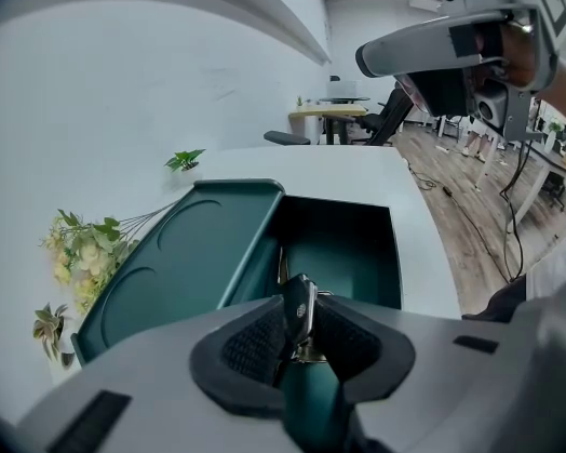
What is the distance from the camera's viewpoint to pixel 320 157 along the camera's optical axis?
0.380 m

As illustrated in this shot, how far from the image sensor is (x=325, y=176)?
1.015 ft

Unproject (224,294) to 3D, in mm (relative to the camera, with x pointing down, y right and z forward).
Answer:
(48, -42, 109)

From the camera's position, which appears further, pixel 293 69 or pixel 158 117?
pixel 293 69

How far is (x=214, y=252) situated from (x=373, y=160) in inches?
14.79

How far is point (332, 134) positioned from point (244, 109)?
3.142ft

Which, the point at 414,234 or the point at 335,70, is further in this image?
the point at 335,70

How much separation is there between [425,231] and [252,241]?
222 mm

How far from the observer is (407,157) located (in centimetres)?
188.0

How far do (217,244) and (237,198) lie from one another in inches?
2.52

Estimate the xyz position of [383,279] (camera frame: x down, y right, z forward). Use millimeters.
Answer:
(51, 93, 134)

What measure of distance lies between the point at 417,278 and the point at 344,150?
1.189 feet

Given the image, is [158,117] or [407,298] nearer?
[407,298]

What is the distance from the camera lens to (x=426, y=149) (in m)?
2.004

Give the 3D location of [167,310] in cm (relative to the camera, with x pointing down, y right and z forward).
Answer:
(6.5, -8.7, 10.5)

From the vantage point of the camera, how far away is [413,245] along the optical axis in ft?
0.554

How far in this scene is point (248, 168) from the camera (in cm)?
40.2

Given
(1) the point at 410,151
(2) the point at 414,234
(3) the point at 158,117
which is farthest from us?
(1) the point at 410,151

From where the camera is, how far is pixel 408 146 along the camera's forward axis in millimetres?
2137

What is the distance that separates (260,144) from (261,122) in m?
0.127

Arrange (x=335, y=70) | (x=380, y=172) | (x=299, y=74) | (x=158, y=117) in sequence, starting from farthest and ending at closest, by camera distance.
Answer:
(x=335, y=70)
(x=299, y=74)
(x=158, y=117)
(x=380, y=172)

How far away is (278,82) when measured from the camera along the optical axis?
2.889 ft

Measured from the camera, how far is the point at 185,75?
0.344 meters
